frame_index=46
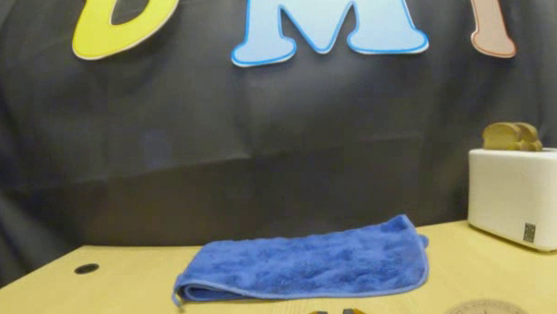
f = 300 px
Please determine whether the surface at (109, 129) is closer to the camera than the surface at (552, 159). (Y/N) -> N
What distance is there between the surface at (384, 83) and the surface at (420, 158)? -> approx. 179 millimetres
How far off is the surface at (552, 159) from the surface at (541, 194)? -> approx. 62 millimetres
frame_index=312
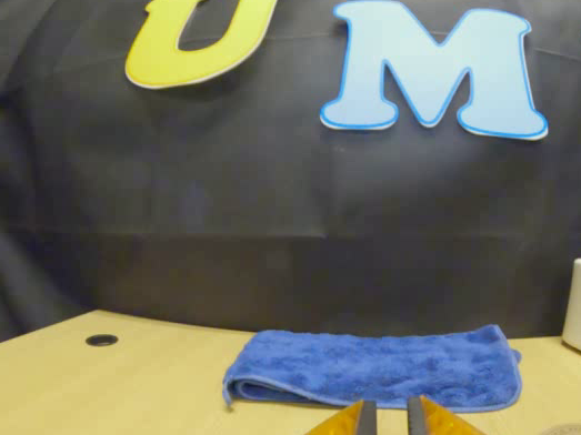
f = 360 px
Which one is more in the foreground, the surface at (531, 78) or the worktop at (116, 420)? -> the worktop at (116, 420)
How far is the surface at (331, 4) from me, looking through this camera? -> approx. 588 millimetres
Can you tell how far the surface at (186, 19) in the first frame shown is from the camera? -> approx. 562 millimetres
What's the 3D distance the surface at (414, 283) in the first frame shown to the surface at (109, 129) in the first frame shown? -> approx. 652 millimetres
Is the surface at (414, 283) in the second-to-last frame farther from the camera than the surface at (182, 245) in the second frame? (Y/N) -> N
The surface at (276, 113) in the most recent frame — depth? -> approx. 588 millimetres
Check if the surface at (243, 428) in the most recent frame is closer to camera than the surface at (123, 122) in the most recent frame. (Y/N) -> Y
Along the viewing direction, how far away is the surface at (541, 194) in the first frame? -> approx. 298 millimetres
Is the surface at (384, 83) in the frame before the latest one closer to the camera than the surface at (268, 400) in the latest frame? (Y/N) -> N
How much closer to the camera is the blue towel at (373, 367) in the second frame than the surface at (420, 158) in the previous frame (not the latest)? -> 148 millimetres
